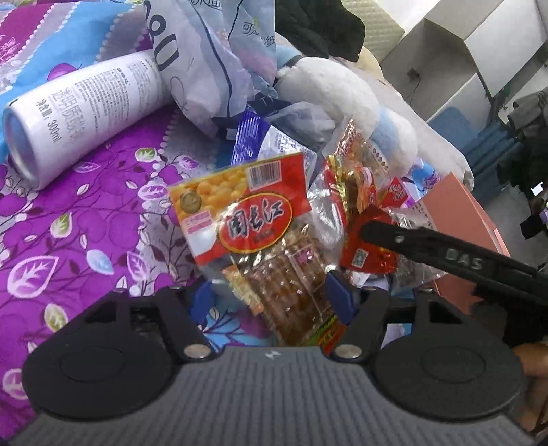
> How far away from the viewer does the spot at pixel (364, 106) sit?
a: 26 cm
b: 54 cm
a
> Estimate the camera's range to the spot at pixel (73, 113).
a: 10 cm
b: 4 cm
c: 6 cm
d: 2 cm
a
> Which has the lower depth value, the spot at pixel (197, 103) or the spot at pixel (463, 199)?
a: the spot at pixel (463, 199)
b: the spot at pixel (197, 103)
b
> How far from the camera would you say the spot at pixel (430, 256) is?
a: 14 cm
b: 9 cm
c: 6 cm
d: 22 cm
a
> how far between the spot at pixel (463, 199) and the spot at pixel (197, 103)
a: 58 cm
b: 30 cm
b
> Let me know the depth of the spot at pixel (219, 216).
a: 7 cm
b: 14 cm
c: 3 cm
b
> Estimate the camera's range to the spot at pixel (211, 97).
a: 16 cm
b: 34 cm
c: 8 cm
a
